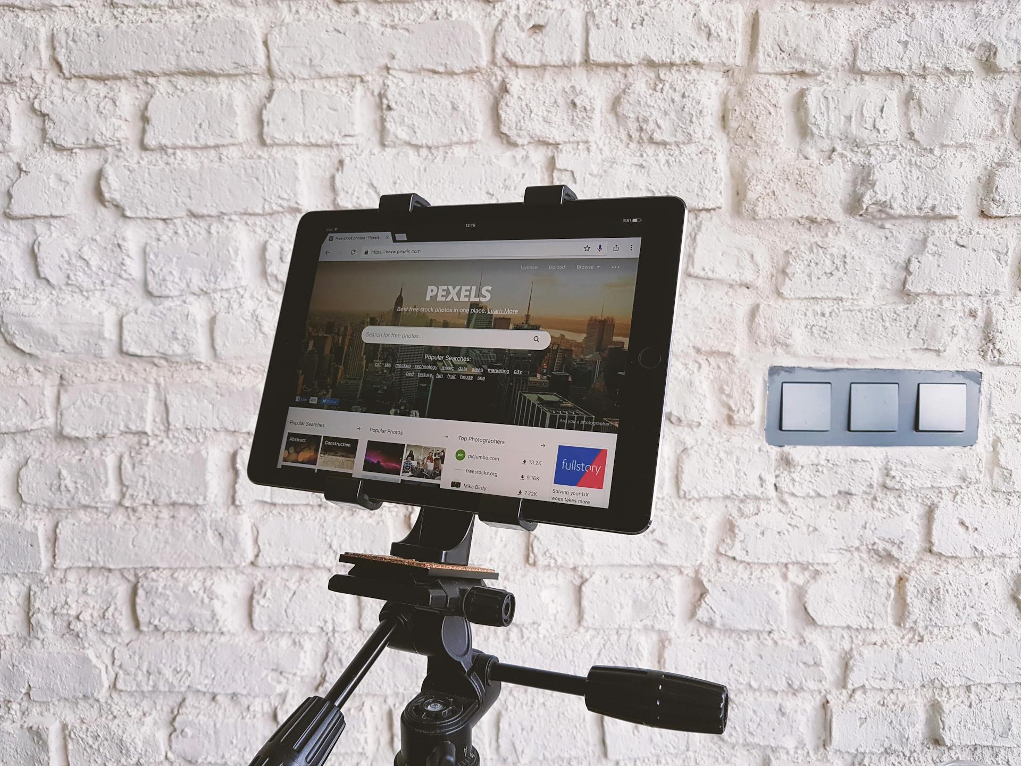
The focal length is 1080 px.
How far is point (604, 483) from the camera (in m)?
0.67
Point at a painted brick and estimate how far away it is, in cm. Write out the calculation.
Pixel: (374, 48)
Edges: (269, 50), (482, 46)
Size in pixels = √((482 - 269)² + (50 - 46)²) = 213 px
Physical size ≈ 19.1 cm
Distance = focal length × physical size / size in pixels = 1080 × 19.1 / 213 = 96.8 cm
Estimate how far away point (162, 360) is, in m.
1.00
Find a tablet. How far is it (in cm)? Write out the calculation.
Pixel: (478, 357)
Edges: (267, 375), (668, 341)
Size in pixels = √((668 - 267)² + (375 - 341)²) = 402 px
Physical size ≈ 26.5 cm
Distance = focal length × physical size / size in pixels = 1080 × 26.5 / 402 = 71.2 cm
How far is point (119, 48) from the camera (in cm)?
99.2
